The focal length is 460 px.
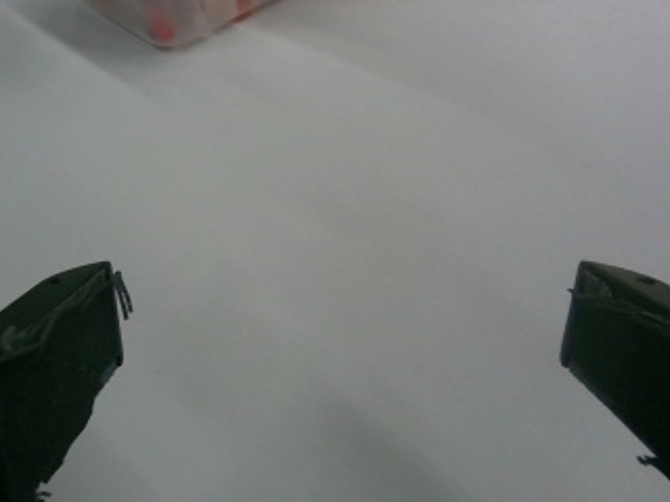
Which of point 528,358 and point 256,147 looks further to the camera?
point 256,147

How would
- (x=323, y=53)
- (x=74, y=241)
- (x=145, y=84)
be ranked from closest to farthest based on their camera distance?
(x=74, y=241)
(x=145, y=84)
(x=323, y=53)

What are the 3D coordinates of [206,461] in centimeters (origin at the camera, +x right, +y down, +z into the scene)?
(-4.4, 7.1, 15.0)

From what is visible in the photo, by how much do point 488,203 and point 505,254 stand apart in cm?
2.9

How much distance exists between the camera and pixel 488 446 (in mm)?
155

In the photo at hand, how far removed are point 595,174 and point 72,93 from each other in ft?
0.967

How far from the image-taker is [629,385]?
0.251ft

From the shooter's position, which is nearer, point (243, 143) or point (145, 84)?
point (243, 143)

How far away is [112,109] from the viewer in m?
0.256

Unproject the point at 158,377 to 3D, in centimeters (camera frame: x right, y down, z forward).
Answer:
(-6.7, 4.8, 16.6)

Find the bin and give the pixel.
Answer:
(172, 17)

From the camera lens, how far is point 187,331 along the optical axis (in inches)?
6.98

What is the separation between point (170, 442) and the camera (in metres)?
0.154

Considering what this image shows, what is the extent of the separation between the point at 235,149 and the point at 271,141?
19 mm

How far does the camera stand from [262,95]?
0.265 metres

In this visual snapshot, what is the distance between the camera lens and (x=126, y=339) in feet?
0.573

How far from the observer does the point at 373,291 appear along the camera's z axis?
0.619ft

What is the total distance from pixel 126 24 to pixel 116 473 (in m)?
0.281
